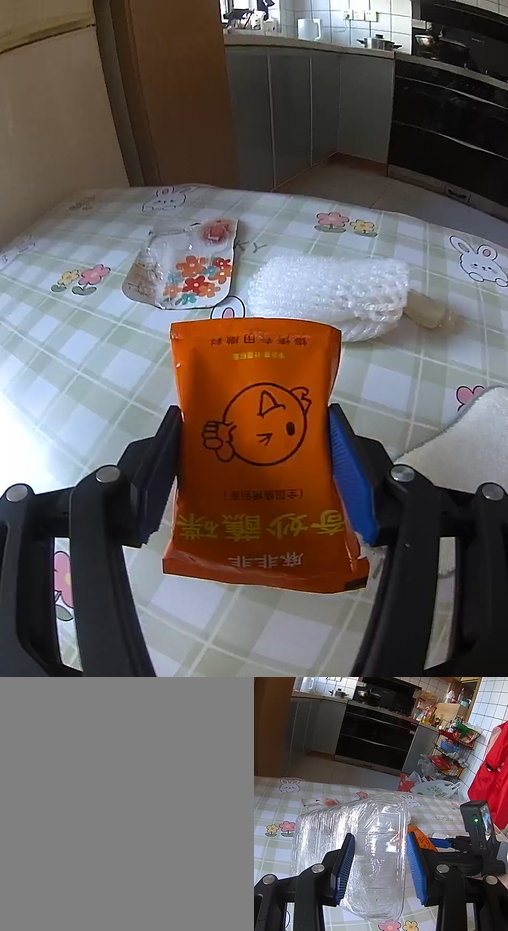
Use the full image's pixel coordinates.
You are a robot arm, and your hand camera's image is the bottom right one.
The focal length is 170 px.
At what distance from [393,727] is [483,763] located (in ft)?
4.116

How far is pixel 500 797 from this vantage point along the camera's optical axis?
0.826m

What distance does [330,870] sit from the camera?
7.7cm

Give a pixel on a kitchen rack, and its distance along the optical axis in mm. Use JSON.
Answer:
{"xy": [455, 752], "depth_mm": 1528}

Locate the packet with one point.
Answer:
[418,838]

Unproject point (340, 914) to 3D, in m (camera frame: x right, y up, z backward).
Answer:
(-0.069, -0.194, -0.242)

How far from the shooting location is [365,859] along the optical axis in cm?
12.6

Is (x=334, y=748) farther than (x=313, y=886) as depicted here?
Yes

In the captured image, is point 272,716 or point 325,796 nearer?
point 325,796

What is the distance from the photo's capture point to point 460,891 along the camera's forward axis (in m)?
0.061

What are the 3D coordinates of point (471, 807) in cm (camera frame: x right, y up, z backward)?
(13.0, -0.7, -21.9)

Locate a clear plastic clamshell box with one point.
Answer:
(364, 846)

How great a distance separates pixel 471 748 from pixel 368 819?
1794mm

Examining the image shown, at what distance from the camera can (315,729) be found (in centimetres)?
184.6

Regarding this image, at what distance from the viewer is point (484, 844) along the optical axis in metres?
0.208

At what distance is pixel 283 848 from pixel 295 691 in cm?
108.4

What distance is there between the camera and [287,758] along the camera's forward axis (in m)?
1.231

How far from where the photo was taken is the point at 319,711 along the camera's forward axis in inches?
67.94

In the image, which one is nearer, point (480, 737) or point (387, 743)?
point (480, 737)

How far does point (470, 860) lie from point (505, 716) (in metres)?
1.547
